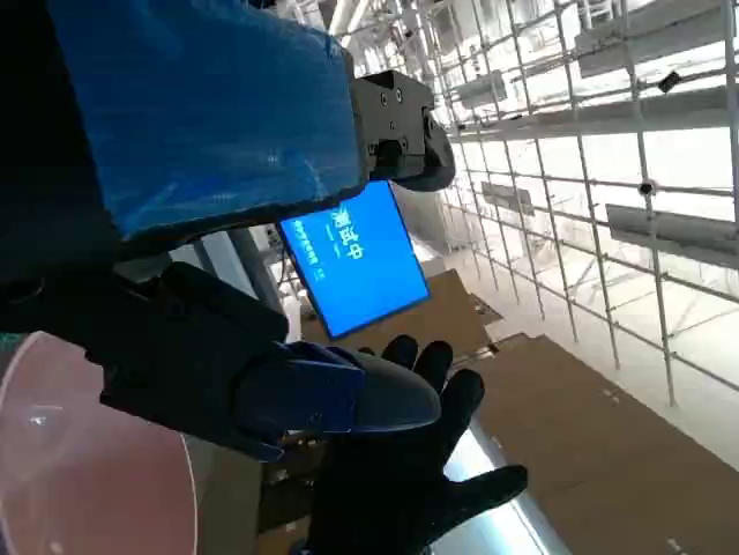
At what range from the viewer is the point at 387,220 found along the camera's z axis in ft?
4.570

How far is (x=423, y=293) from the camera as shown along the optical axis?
1480 millimetres

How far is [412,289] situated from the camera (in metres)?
1.469

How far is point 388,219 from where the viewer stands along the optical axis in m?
1.393

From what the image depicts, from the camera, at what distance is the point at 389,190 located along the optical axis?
4.492ft

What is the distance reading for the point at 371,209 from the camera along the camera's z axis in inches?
53.95

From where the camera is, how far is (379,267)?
1424 millimetres

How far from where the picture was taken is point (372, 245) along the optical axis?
1.402 meters

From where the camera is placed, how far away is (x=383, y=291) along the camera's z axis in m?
1.442
